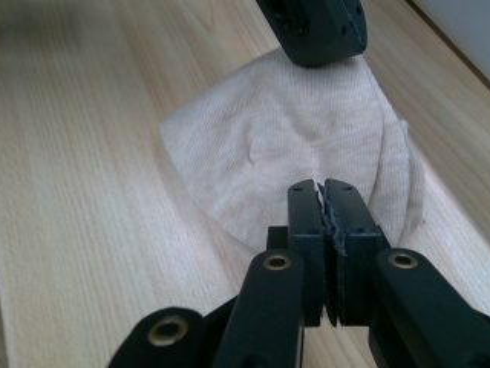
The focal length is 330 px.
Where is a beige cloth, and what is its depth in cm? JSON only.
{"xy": [288, 124], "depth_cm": 10.2}
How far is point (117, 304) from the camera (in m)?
0.12
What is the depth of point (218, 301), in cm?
12.2
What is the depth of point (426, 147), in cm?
13.9
